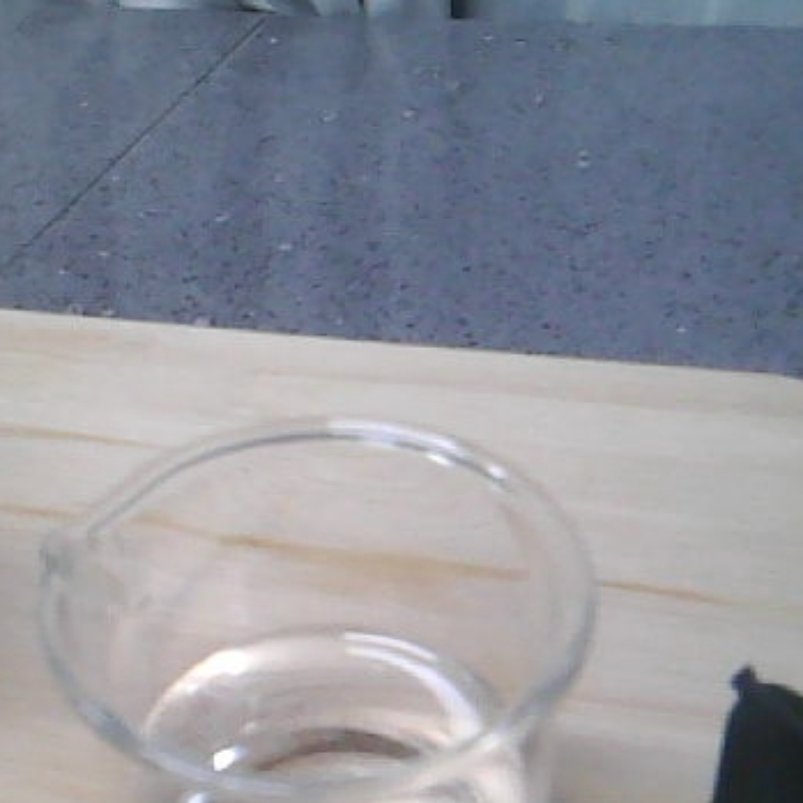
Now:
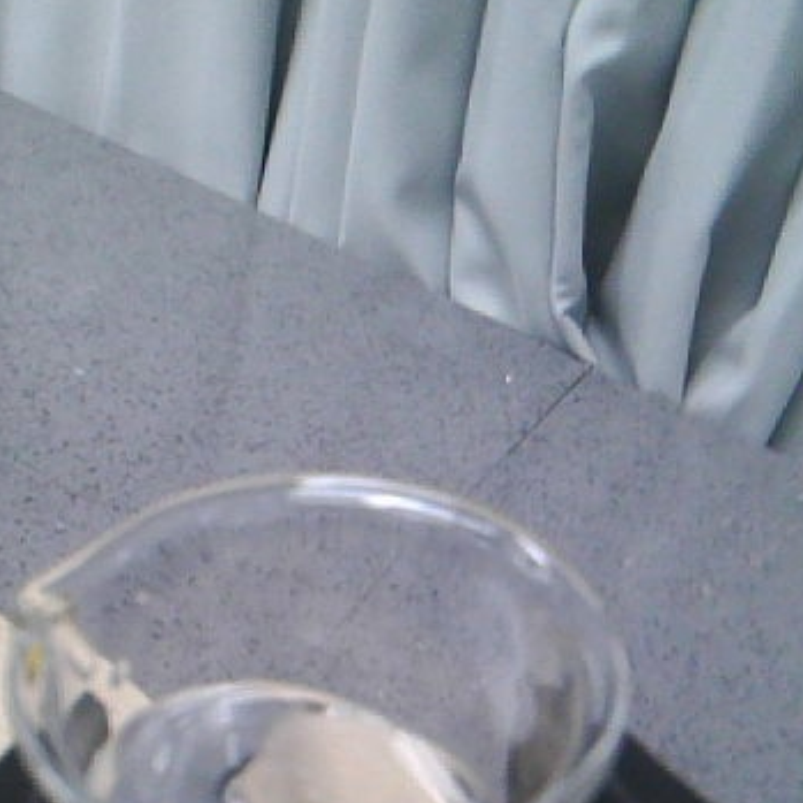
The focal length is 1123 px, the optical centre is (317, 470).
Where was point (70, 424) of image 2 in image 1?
out of view
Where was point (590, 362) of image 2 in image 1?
[267, 10]
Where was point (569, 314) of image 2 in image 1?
out of view
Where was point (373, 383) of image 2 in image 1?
[50, 75]
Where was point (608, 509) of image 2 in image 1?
[304, 92]
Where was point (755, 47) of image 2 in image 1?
out of view
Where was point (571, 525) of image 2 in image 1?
[269, 109]
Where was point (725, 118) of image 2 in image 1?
out of view
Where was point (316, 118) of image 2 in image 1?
out of view
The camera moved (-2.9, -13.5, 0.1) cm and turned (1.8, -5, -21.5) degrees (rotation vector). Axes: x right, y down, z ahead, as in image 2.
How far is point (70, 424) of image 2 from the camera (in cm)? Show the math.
Same point in image 1: out of view, so can't triangulate
Depth by eye ≈ 41.4 cm
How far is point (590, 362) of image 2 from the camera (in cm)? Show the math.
Same point in image 1: (267, 10)
Lens distortion: small
Without the rotation = (267, 10) rotated by (-1.8, 5, 21.5) degrees = (527, 79)
Shift in y = 79 - 362 = -283 px
Pixels from centre = 79 - 470 = -391 px
Depth = (focal length × move down - pixels from centre × move ahead) / shift = (1123 × (-13.5) - (-391) × 0.1) / (-283) = (-15160.5 - (-39.1)) / (-283) = -15121.4 / (-283) = 53.4 cm
